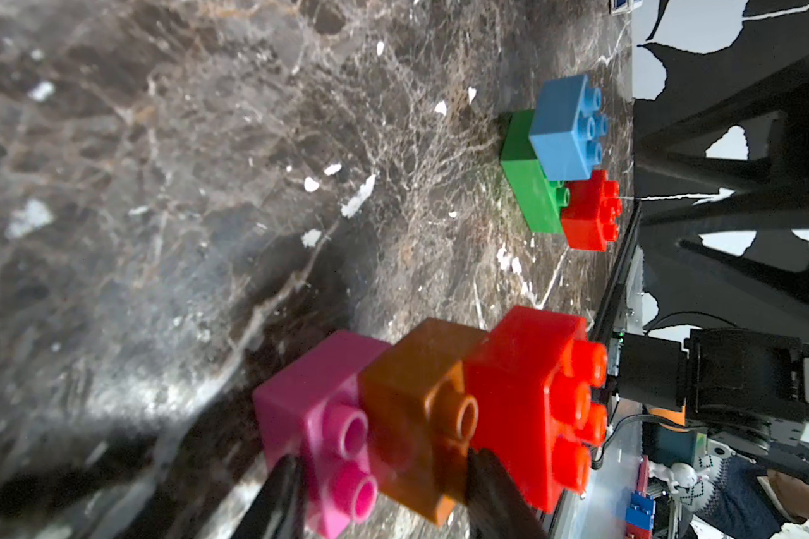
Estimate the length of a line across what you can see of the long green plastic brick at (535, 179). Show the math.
Real span ≈ 6.8 cm
Edge pixels: (510, 122), (558, 233)
Span in pixels = √((558 − 510)² + (233 − 122)²) = 121 px
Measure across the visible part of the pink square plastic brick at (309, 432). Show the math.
Real span ≈ 2.5 cm
Edge pixels: (259, 428), (366, 438)
Span in pixels = √((366 − 259)² + (438 − 428)²) = 107 px
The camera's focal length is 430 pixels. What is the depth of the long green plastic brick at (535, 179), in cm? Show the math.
Distance = focal length × real span ÷ span in pixels = 430 × 6.8 ÷ 121 = 24.2 cm
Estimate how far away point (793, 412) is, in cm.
33.2
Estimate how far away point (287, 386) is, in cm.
9.9
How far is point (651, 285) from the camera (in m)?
0.71
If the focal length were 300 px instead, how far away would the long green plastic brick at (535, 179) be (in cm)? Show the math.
Distance = focal length × real span ÷ span in pixels = 300 × 6.8 ÷ 121 = 16.9 cm
